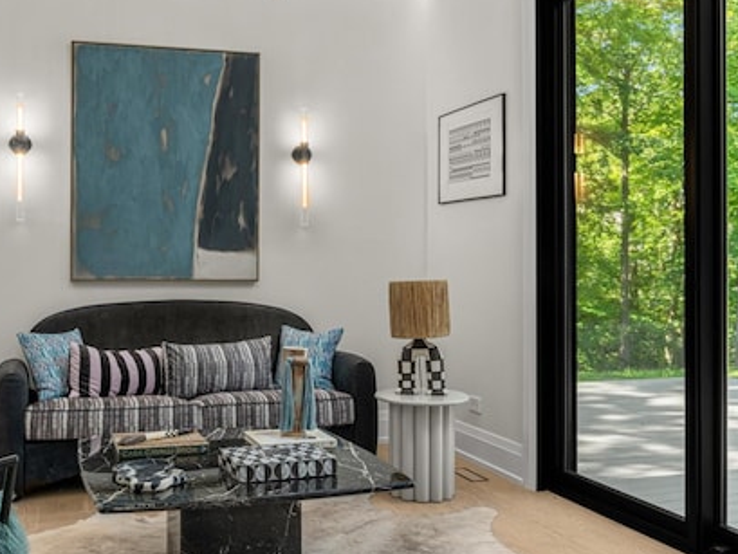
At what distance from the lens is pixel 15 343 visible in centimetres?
451

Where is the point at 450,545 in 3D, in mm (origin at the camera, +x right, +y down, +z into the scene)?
(306, 1030, 3249)

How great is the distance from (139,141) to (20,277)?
1.02 meters

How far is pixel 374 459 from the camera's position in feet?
9.88

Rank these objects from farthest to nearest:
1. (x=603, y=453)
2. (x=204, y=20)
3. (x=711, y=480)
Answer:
(x=204, y=20), (x=603, y=453), (x=711, y=480)

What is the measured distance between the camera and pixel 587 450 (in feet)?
13.1

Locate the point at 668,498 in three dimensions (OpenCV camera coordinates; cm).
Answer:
(120, 90, 351)

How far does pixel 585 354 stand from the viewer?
401 centimetres

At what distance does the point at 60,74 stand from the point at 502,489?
3.28 metres

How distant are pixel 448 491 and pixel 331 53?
2.74 m

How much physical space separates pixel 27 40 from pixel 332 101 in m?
1.83

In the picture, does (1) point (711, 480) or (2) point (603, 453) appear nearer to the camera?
(1) point (711, 480)

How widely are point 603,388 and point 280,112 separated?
2.47 meters

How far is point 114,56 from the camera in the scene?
465cm

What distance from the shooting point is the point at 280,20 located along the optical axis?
198 inches

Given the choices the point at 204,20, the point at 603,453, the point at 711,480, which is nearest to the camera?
the point at 711,480

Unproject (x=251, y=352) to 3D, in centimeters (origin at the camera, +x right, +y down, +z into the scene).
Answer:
(-64, 41, 449)

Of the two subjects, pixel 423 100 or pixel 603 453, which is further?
pixel 423 100

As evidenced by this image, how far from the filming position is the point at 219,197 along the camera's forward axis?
15.9 ft

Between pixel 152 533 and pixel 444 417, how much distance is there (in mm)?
1403

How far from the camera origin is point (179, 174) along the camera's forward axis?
476cm

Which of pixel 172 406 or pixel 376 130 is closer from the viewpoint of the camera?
pixel 172 406

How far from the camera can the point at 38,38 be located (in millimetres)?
4530
